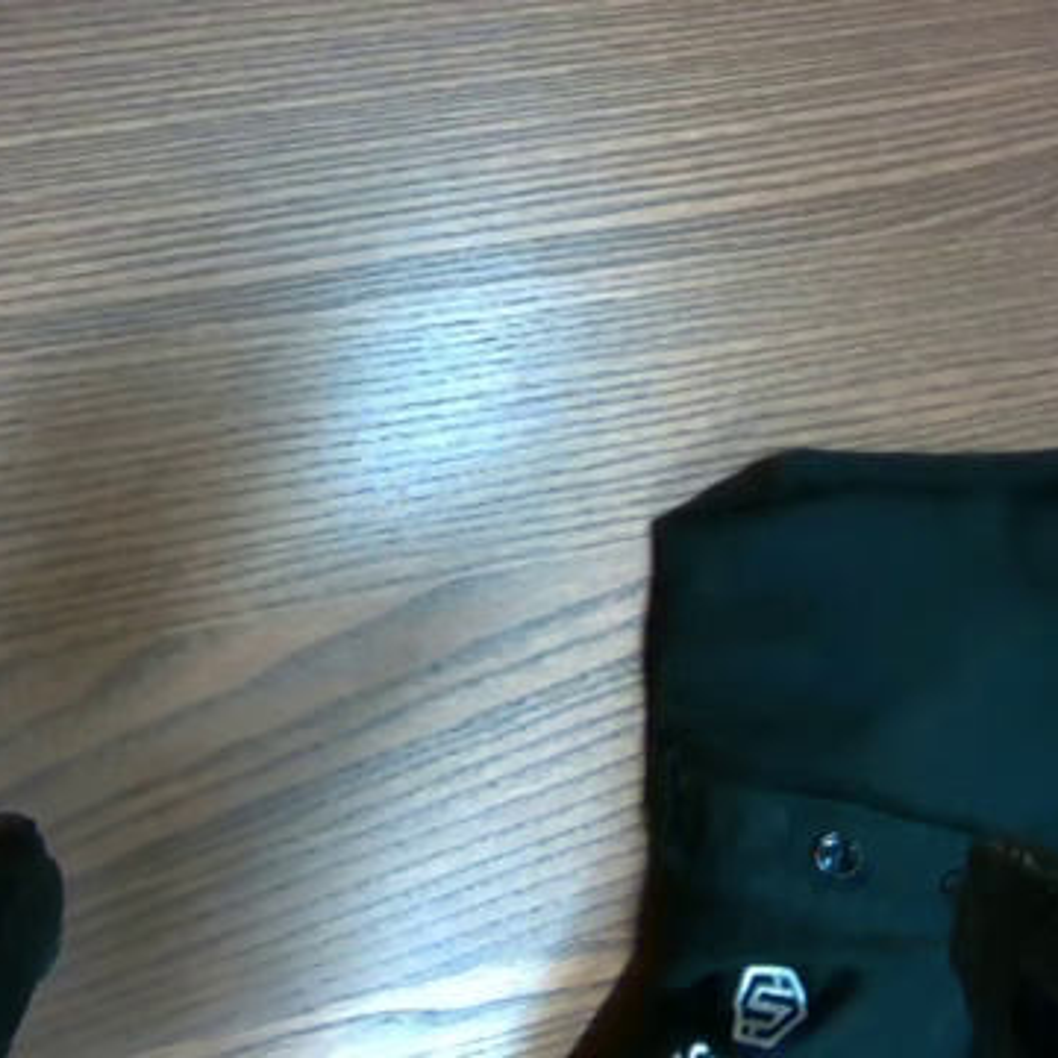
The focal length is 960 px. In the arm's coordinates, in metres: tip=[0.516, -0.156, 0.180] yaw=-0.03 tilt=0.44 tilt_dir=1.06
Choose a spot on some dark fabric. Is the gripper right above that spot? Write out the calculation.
Dark fabric: at (944, 621)
Where the gripper would land: (364, 606)
Offset right in the picture ≈ 0.172 m
Offset up in the picture ≈ -0.004 m
Picture right, in the arm's axes = (cos(yaw), sin(yaw)) = (cos(-0.03), sin(-0.03)) = (1.000, -0.030)
Picture up, in the arm's axes = (-sin(yaw), cos(yaw)) = (0.030, 1.000)
Move = offset right × picture right + offset up × picture up = 0.172 × (1.000, -0.030) + (-0.004) × (0.030, 1.000) = (0.172, -0.009) m
Goal = tip + move = (0.516, -0.156) + (0.172, -0.009) = (0.688, -0.165) m
Distance to move = √(0.172² + (-0.009)²) = 0.172 m
Lined up (within 0.02 m)? 0.172 ≥ 0.02, so no
